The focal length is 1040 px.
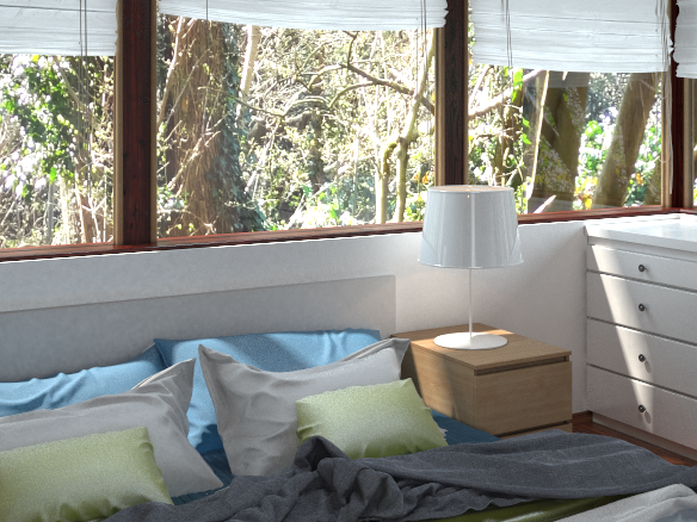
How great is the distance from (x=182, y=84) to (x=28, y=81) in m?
0.54

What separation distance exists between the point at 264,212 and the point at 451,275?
83cm

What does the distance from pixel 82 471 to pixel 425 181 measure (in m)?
2.01

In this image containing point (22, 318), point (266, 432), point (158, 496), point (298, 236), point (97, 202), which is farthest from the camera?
point (298, 236)

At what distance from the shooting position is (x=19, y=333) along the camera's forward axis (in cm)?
354

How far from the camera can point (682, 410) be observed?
13.8 feet

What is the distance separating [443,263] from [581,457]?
1056mm

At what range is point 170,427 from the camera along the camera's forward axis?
321 centimetres

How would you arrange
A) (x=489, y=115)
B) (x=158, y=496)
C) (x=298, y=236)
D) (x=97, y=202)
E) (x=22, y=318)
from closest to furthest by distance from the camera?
(x=158, y=496) < (x=22, y=318) < (x=97, y=202) < (x=298, y=236) < (x=489, y=115)

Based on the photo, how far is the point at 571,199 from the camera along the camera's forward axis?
15.6 feet

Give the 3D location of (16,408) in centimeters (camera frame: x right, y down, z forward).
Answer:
(-98, 42, 326)

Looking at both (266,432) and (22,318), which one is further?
(22,318)

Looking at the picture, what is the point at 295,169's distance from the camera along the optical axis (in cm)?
410

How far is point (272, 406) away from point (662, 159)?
2.61 m

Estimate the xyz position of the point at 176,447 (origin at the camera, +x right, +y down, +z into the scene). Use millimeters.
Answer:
(-493, 530, 3173)

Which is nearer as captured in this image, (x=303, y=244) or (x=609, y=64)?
(x=303, y=244)

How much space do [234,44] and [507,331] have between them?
1560 mm

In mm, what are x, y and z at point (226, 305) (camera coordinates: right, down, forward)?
(-435, 153, 3853)

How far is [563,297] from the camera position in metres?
4.63

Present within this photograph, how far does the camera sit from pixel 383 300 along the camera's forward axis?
4155 mm

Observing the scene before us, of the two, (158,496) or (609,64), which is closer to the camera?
(158,496)

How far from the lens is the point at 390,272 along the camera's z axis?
4.20 meters

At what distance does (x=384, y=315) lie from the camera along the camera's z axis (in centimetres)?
416
